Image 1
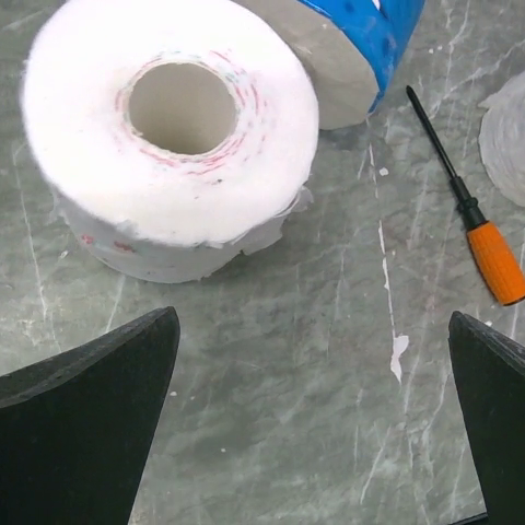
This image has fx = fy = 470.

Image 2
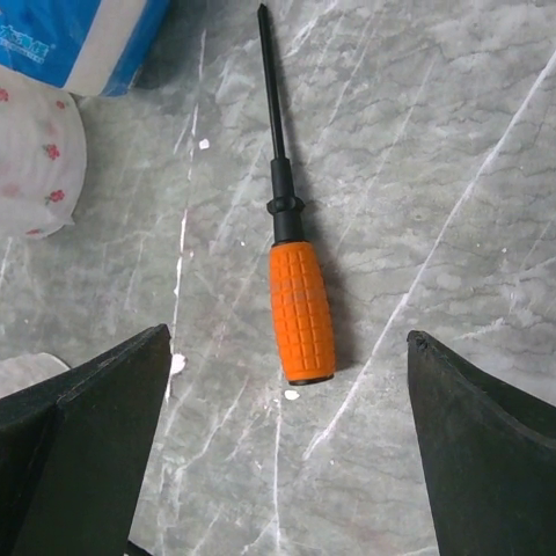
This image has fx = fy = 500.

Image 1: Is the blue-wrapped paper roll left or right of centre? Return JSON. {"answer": "right"}
